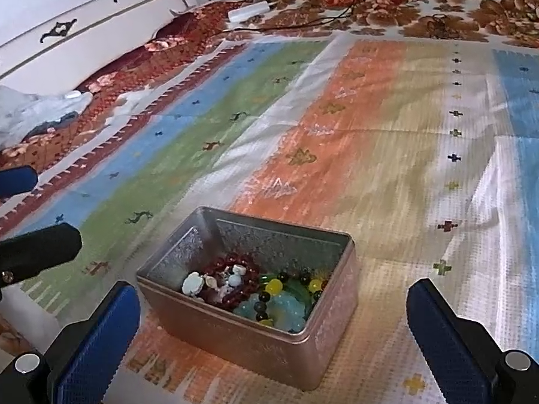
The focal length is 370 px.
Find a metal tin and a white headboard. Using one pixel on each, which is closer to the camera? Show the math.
Metal tin: pixel (295, 359), depth ≈ 20.3 cm
White headboard: pixel (62, 51), depth ≈ 94.3 cm
Depths: 20.3 < 94.3
Closer: metal tin
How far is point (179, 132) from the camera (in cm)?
59.1
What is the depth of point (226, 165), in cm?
48.1
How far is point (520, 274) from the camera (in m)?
0.26
